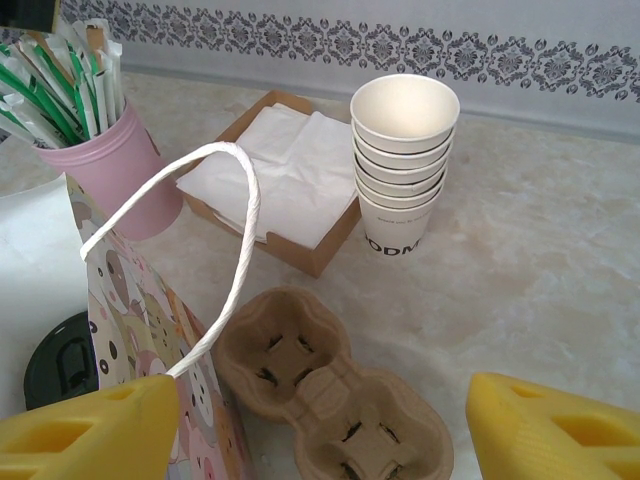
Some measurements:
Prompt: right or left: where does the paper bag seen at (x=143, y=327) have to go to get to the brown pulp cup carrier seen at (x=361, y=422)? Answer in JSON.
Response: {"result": "right"}

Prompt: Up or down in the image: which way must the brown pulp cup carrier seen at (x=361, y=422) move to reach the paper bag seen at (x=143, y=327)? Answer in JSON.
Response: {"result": "up"}

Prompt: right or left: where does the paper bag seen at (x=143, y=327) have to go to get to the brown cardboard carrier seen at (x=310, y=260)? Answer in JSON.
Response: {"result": "right"}

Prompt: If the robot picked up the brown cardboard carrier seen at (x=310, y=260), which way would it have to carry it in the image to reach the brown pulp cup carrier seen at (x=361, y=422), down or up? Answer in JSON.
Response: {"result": "down"}

